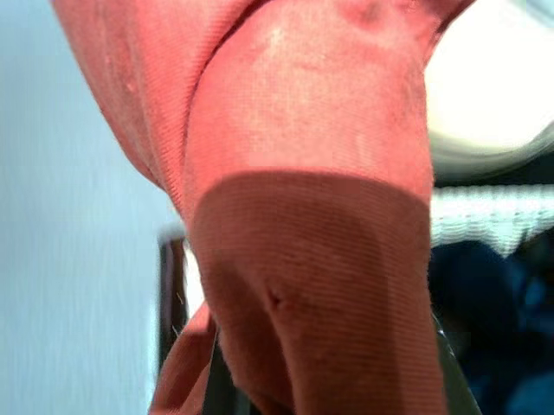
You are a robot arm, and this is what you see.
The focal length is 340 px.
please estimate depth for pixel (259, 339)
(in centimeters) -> Roughly 6.1 cm.
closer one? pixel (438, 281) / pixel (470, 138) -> Pixel (438, 281).
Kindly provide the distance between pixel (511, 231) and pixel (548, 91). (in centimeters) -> Roughly 11.2 cm.
